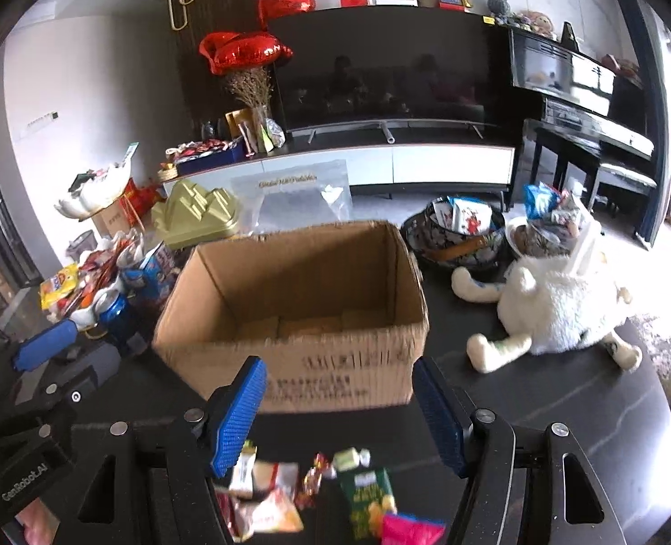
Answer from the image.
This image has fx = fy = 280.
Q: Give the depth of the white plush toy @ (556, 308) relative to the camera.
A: Approximately 250 millimeters.
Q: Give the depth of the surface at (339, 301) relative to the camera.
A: Approximately 369 millimeters.
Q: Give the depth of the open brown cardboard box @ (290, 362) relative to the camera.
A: Approximately 207 millimeters.
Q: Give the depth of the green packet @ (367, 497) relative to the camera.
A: Approximately 199 millimeters.
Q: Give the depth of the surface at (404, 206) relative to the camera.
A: Approximately 1437 millimeters.
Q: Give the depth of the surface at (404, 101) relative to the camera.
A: Approximately 1293 millimeters.
